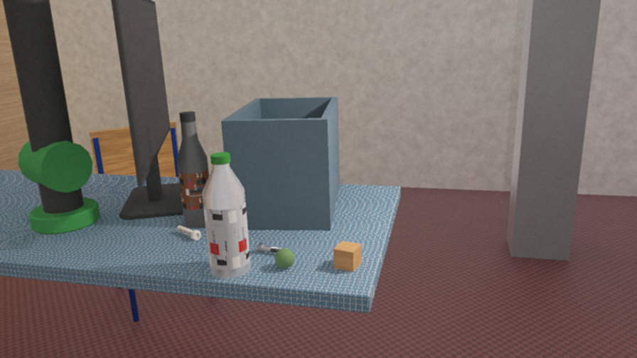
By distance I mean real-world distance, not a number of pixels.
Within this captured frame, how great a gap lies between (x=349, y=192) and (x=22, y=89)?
714 mm

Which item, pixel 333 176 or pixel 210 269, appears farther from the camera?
pixel 333 176

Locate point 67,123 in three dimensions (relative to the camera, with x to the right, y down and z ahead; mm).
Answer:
(-505, -112, 1016)

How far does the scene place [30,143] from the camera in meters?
1.01

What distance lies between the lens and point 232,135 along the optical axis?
95.2cm

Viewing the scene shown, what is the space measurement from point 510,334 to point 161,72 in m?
1.79

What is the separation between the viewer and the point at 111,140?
2.52 m

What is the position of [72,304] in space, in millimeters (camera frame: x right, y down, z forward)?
(-1243, 635, 2560)

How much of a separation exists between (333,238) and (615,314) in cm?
196.7

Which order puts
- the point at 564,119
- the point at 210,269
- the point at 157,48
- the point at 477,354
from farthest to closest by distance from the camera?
the point at 564,119, the point at 477,354, the point at 157,48, the point at 210,269

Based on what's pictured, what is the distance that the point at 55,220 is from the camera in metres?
1.01

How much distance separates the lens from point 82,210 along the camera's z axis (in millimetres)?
1046

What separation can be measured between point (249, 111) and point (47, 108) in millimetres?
398

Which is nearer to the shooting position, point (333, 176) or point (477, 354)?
point (333, 176)

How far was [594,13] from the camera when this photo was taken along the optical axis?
96.31 inches

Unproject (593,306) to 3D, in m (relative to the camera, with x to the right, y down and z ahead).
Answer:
(1.296, 0.600, 2.381)

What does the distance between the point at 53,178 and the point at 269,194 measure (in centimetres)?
42.4

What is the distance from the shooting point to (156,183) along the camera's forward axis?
3.782 feet

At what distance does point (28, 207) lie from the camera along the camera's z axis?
3.893 feet

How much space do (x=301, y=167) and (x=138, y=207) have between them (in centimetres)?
41.2

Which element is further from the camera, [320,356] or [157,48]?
[320,356]

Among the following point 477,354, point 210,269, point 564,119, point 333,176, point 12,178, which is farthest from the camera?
point 564,119

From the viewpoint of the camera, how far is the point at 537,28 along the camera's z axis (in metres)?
2.52
